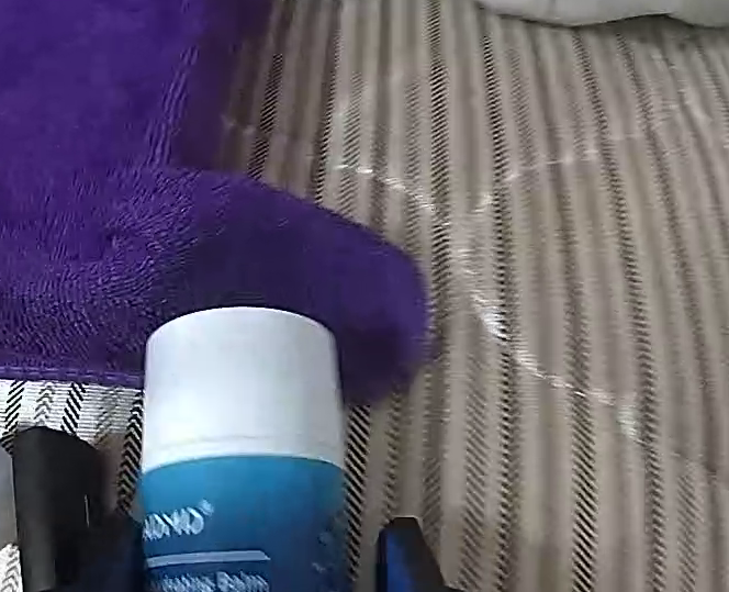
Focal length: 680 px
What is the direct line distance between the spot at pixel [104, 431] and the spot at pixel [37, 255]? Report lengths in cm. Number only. 4
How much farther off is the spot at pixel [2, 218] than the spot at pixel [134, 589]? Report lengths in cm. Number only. 7
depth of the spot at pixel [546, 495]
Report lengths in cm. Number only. 13
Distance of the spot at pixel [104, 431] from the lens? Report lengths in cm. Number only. 14
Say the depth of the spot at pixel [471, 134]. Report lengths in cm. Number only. 18
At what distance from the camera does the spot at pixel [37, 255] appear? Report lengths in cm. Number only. 12
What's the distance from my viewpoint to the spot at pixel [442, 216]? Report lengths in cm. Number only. 17
